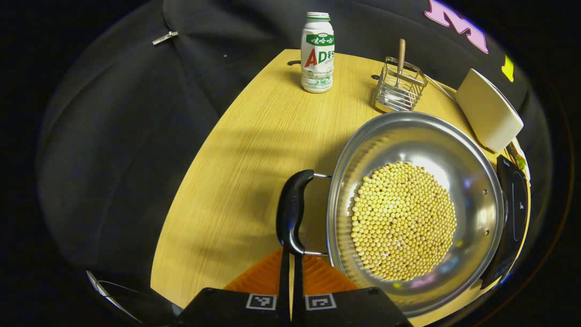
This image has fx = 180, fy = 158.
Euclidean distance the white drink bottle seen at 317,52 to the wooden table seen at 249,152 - 21.7 centimeters
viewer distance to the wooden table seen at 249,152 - 24.5 centimeters
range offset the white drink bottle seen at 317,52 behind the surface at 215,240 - 5.4 centimeters
